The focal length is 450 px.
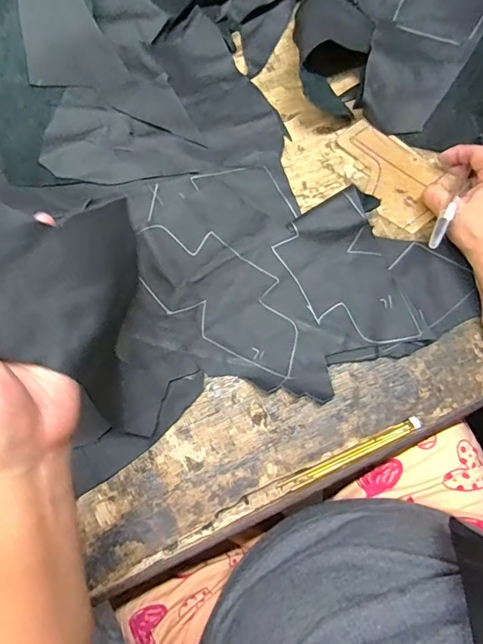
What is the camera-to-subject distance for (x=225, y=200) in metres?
0.445

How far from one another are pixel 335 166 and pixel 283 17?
185 mm

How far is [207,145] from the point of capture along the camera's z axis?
45.6 cm

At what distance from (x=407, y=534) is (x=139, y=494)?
22.2 centimetres

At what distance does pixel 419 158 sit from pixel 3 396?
43.8 centimetres

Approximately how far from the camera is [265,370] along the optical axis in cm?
41.3

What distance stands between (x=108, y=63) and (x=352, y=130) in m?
0.253

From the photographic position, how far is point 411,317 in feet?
1.368

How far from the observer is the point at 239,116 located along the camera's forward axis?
47.1 centimetres

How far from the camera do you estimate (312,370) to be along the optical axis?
1.355ft

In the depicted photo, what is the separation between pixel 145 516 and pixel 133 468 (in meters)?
0.040

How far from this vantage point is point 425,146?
1.545ft

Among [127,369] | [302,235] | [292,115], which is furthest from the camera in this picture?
[292,115]

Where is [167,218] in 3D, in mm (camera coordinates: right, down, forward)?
(-70, -98, 429)

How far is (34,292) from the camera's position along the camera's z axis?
0.835 feet

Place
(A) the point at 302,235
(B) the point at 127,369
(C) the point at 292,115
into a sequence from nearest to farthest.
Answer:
(B) the point at 127,369
(A) the point at 302,235
(C) the point at 292,115

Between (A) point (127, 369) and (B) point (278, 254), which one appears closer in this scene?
(A) point (127, 369)

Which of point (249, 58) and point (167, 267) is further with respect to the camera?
point (249, 58)

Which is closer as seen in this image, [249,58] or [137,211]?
[137,211]

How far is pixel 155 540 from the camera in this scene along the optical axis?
37.7cm

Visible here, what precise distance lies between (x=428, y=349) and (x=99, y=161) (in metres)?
0.358

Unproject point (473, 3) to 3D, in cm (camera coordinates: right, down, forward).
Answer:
(23.8, -32.6, 46.5)

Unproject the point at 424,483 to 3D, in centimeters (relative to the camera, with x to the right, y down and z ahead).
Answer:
(17.8, 15.8, 44.3)
